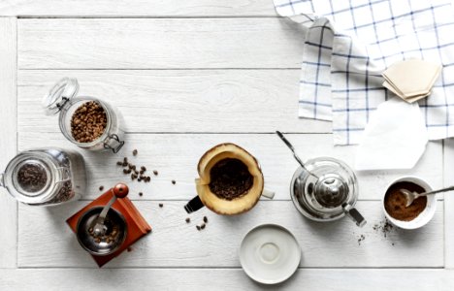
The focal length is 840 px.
Can you tell whether the white ceramic saucer is broader than 1 ft? Format: JSON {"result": false}
In the actual world, the white ceramic coffee cup near 421,215 is how far from the white ceramic saucer near 270,254 in feet? Roughly is fine. Format: JSON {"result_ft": 1}
Would the white ceramic coffee cup go between two walls 0.58 ft apart? Format: JSON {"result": true}
Check whether the white folded paper filter measures more than 0.9 ft from side to side. Format: JSON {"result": false}
Please report the distance between the lens and the white ceramic saucer. Report lengths in feet. Roughly is fine. Format: JSON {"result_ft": 6}
